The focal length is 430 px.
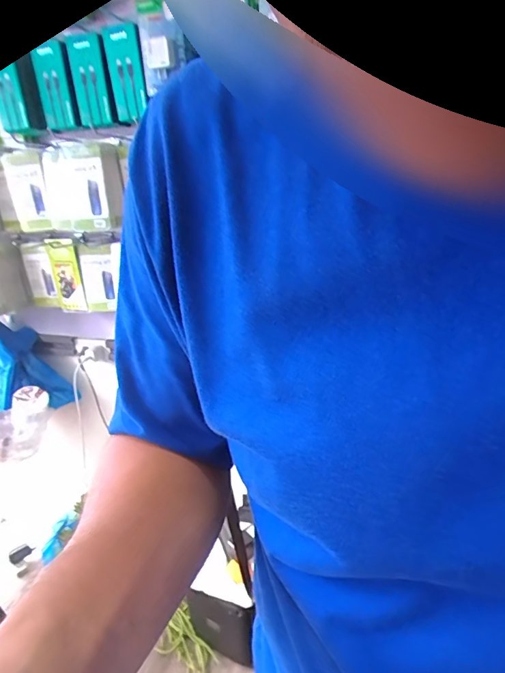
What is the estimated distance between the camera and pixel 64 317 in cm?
127.0

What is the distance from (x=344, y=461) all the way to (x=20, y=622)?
0.429ft

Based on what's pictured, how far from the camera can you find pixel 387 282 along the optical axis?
0.488 ft

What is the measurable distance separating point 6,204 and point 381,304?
127.4 centimetres

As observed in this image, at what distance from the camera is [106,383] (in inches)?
50.01

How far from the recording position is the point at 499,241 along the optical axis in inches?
5.25

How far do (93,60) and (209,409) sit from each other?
3.080ft

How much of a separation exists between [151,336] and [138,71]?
2.527 ft

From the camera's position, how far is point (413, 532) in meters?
0.153

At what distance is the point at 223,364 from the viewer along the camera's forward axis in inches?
8.04

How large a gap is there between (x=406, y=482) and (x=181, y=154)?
0.175 meters

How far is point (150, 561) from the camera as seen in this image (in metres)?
0.216

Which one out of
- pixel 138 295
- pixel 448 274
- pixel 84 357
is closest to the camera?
pixel 448 274

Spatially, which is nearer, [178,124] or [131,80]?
[178,124]

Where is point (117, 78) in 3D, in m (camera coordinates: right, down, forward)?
(-0.258, -0.493, 0.811)

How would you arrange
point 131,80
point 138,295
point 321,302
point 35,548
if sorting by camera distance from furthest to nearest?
point 35,548 > point 131,80 > point 138,295 > point 321,302

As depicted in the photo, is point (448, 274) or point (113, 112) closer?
point (448, 274)

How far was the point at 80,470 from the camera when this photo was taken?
165.6 centimetres

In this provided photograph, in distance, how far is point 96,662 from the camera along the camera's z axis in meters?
0.158

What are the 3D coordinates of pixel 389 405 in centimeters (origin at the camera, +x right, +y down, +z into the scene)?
(4.8, 2.4, 15.1)

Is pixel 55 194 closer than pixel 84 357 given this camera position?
Yes

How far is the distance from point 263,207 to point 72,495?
174.5 centimetres

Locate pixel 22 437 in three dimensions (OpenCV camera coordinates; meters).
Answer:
(-0.599, 0.263, 1.106)
